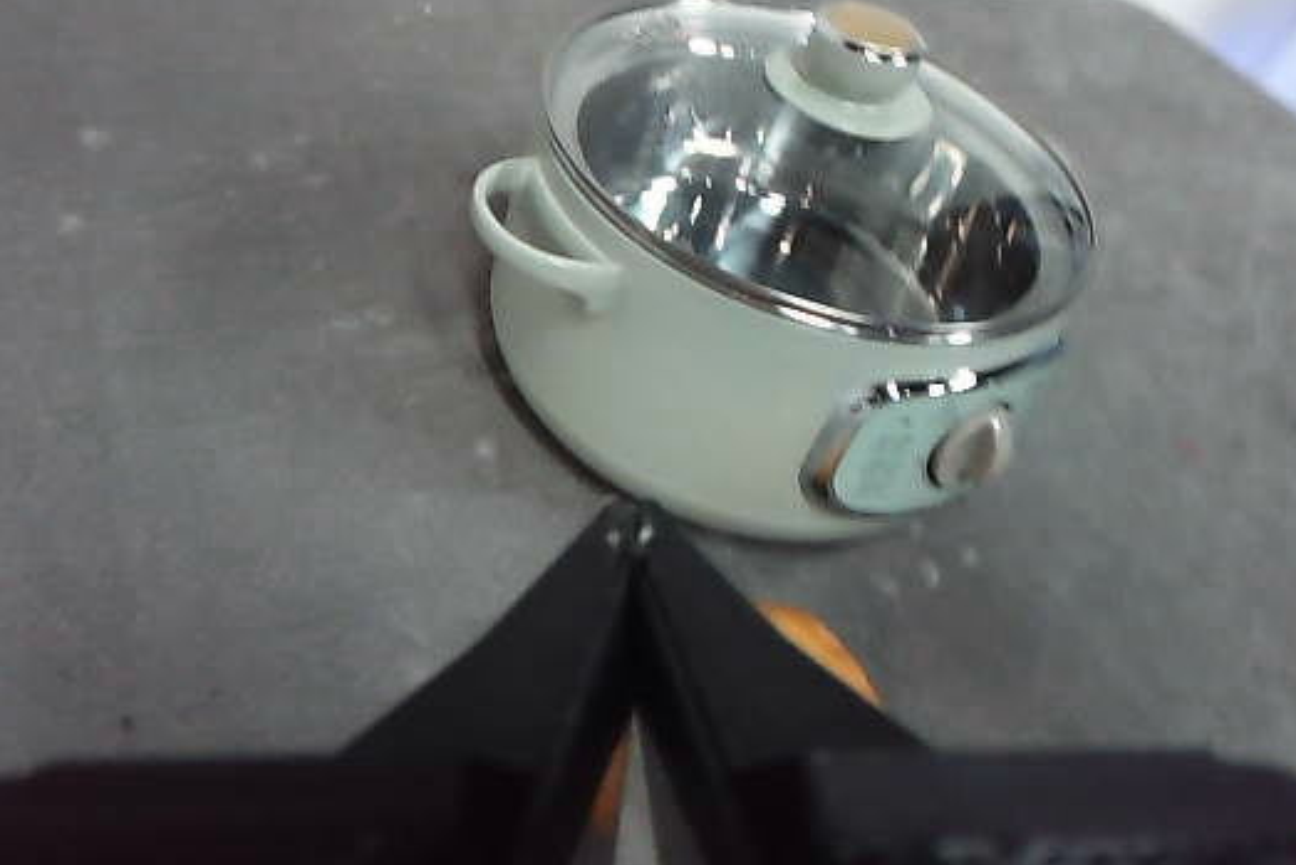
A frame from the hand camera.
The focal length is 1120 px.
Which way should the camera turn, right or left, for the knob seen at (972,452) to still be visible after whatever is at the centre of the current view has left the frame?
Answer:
right
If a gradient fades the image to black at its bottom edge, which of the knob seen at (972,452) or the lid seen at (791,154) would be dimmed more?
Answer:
the knob
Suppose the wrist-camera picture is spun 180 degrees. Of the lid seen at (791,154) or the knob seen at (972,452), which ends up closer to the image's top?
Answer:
the knob
